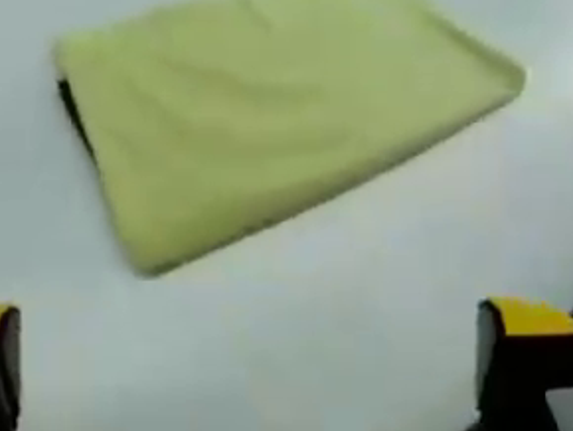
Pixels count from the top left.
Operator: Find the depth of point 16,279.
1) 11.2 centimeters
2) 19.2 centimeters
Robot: 2)
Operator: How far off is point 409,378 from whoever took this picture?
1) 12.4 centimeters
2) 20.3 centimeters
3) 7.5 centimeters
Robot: 2)
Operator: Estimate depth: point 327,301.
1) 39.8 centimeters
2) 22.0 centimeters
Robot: 2)
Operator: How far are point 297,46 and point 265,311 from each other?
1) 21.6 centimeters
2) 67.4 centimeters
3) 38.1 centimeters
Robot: 1)
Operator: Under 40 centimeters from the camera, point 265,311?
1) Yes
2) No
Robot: 1)
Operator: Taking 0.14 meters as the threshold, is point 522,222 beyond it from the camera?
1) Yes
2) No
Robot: 1)
